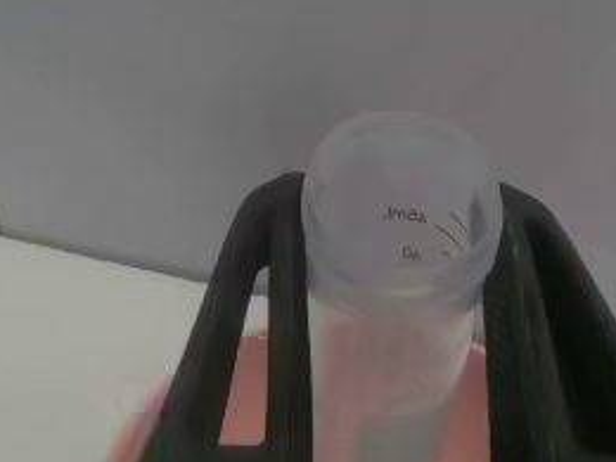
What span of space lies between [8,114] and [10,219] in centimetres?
6.9

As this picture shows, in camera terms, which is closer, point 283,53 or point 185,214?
point 283,53

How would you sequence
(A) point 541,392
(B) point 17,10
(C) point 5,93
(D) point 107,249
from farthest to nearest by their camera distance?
1. (D) point 107,249
2. (C) point 5,93
3. (B) point 17,10
4. (A) point 541,392

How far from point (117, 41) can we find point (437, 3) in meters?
0.123

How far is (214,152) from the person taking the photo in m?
0.320

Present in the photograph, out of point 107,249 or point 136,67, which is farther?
point 107,249

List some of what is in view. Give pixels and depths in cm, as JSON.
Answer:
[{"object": "tube", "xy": [392, 351], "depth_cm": 11.5}]

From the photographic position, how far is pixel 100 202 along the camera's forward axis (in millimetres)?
360

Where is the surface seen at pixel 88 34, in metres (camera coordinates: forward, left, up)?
(0.296, 0.083, 0.075)

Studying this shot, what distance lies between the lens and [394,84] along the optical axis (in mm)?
275

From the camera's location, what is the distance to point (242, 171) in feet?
1.061

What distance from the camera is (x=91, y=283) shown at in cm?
37.3

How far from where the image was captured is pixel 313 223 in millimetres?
111

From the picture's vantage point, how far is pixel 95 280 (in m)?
0.374

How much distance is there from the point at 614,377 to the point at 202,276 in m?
0.302

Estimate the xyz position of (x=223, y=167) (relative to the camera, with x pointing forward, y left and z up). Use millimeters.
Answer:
(324, 35, 27)

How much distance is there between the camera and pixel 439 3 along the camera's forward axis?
25.0 centimetres

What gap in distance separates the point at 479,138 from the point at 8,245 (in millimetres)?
243
